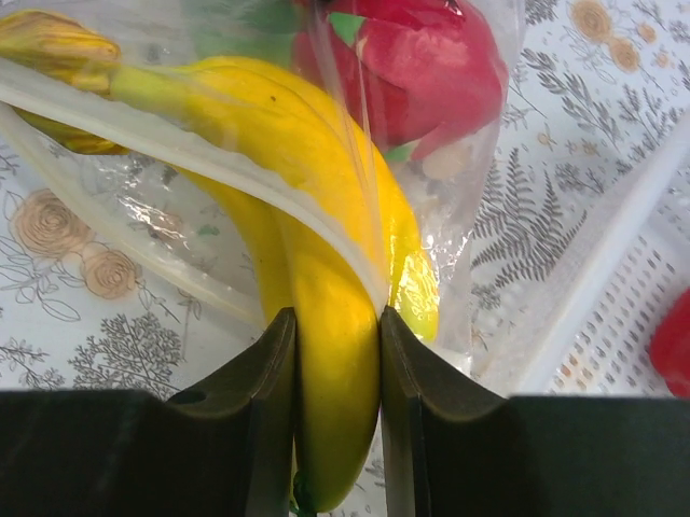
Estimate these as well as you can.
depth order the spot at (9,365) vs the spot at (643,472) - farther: The spot at (9,365)
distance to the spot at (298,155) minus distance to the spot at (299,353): 3.1 cm
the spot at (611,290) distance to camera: 31.0 cm
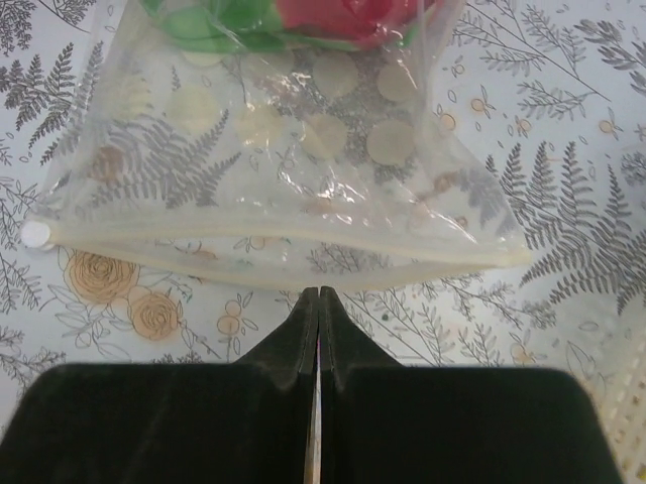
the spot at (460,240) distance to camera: 24.5 cm
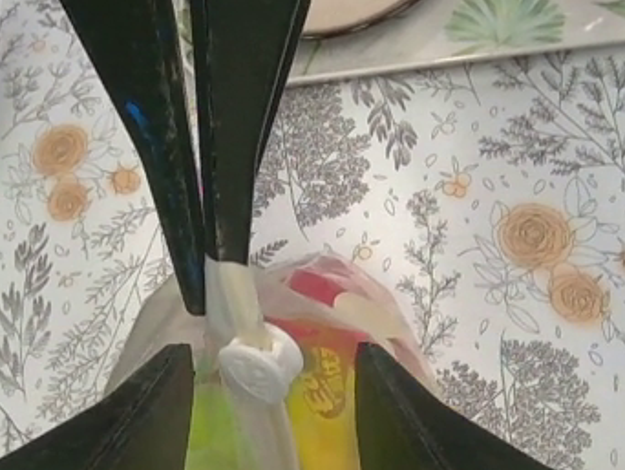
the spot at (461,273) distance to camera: 39.7 cm
